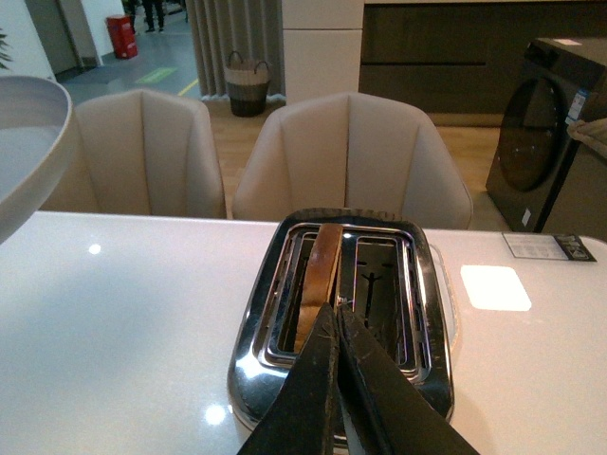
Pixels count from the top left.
Could you check if the dark appliance at pixel column 560, row 132 is closer to the camera than 90 inches?
[1] No
[2] Yes
2

Along the viewing direction, how far away is the bread at pixel column 320, row 270?
[1] 5.6 inches
[2] 22.7 inches
[3] 45.8 inches
[4] 11.2 inches
4

Along the camera's viewing axis, how much farther is point column 340, row 133 than the toaster at pixel column 347, row 275?
[1] 20.6 inches
[2] 14.0 inches
1

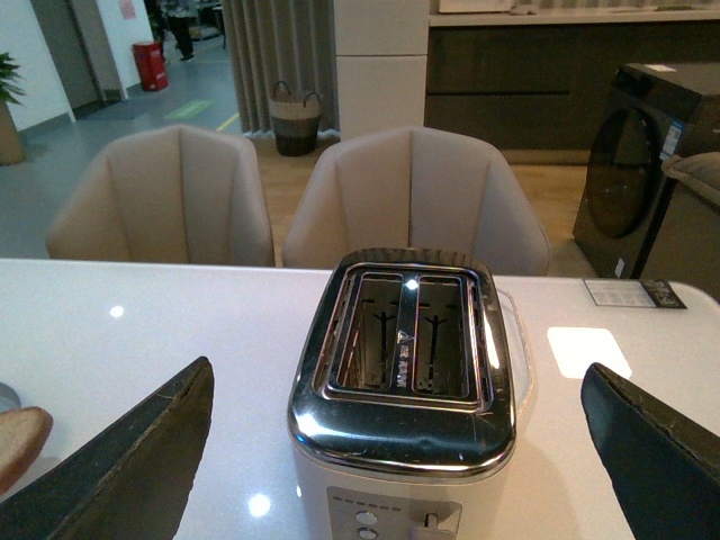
Could you check if the bread at pixel column 17, row 438 is closer to the camera than 8 inches?
[1] No
[2] Yes
1

Along the viewing direction, how far away is point column 271, row 295?
[1] 19.1 inches
[2] 66.4 inches
[3] 43.8 inches
[4] 28.9 inches
4

Along the camera's viewing axis, how much farther is point column 351, row 489 than point column 158, row 468?
[1] 4.5 inches
[2] 7.9 inches
2

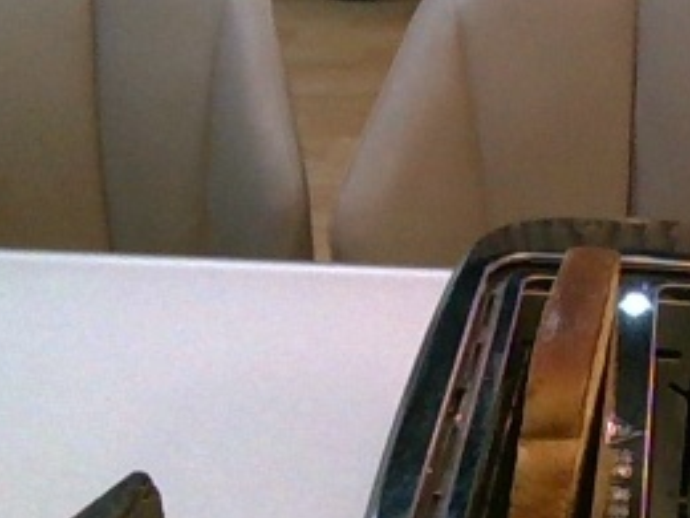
Could you check if the bread at pixel column 563, row 397 is closer to the camera than 25 inches?
[1] No
[2] Yes
2

Along the viewing direction, how far away is point column 449, row 91?
[1] 150.5 inches
[2] 71.4 inches
[3] 16.1 inches
[4] 33.9 inches
4

